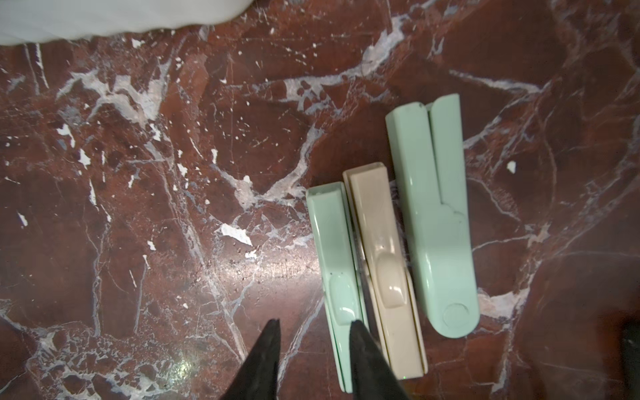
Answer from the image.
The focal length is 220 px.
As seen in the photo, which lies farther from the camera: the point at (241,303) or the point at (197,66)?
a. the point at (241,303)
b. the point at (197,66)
a.
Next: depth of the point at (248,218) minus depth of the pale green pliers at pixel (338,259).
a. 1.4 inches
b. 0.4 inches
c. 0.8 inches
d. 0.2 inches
a.
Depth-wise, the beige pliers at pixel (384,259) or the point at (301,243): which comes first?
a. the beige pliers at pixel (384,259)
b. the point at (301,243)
a.
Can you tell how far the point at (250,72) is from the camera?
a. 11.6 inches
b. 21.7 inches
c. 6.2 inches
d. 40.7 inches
c.
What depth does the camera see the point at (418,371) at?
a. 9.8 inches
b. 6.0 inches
b.
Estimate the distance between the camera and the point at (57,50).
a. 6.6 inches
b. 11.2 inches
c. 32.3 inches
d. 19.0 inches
a.
